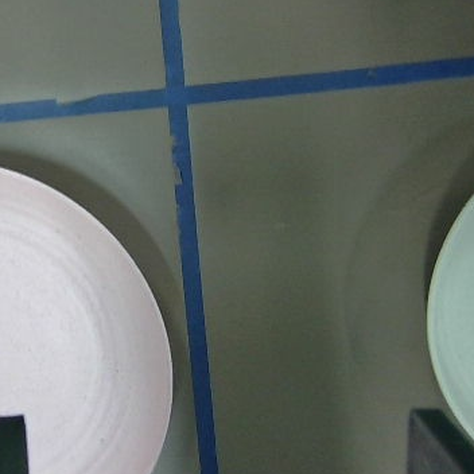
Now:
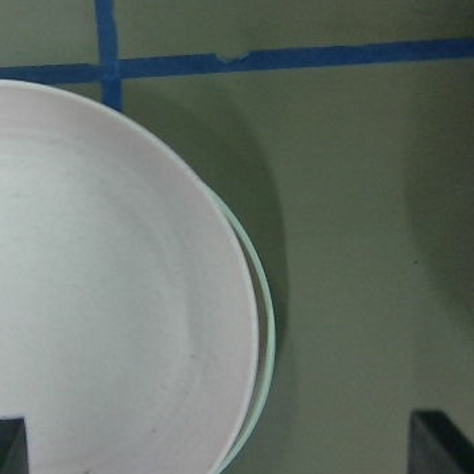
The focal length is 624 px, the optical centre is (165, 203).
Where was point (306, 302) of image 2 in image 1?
out of view
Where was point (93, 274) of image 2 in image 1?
out of view
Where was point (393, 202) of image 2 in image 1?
out of view
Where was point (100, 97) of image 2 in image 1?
out of view
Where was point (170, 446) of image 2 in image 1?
out of view
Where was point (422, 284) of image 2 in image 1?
out of view
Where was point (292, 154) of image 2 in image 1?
out of view
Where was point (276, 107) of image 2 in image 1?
out of view
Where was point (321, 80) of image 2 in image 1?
out of view
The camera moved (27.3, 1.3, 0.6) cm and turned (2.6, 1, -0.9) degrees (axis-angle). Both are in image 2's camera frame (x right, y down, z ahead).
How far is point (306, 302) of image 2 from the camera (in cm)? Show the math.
In image 1: out of view, so can't triangulate
Depth ≈ 32.9 cm
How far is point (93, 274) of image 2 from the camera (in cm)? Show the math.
In image 1: out of view, so can't triangulate
Depth ≈ 32.0 cm
